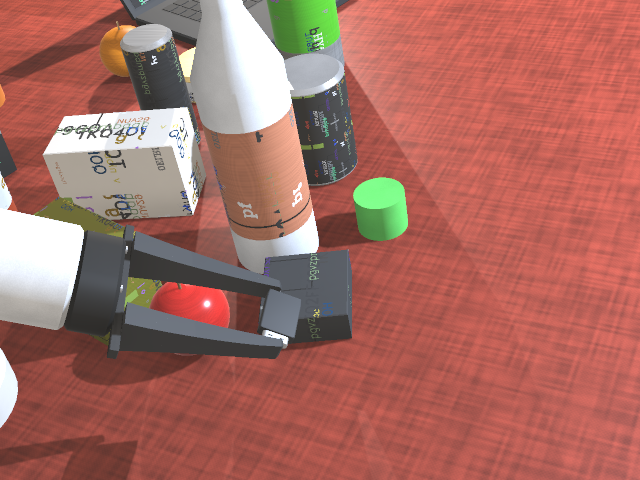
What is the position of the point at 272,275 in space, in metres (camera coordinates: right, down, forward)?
(-0.040, 0.030, 0.787)

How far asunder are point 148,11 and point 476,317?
0.727 m

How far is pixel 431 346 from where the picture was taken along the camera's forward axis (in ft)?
2.417

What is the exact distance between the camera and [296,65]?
34.99 inches

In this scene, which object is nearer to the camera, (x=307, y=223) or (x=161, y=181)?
(x=307, y=223)

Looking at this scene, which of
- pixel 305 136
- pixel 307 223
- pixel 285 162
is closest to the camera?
pixel 285 162

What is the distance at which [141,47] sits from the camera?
3.005 ft

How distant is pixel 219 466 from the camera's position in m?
0.678

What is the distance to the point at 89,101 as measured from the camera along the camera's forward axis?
1.123 meters

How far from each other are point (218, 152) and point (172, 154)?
0.124 metres

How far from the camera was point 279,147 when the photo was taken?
755 millimetres

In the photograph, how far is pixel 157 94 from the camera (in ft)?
3.106

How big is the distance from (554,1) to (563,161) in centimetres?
33.2

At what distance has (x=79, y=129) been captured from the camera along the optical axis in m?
0.910

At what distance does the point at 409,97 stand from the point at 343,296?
34.5cm

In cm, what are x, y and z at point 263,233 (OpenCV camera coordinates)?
(-4.8, -0.6, 80.1)
